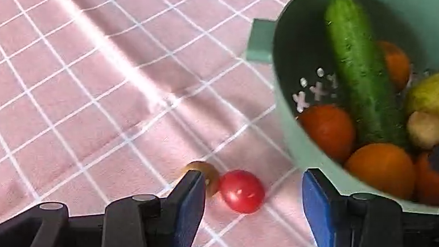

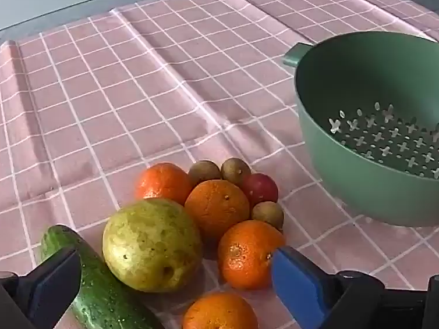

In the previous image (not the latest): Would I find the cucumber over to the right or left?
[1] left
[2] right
2

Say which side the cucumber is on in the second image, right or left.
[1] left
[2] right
1

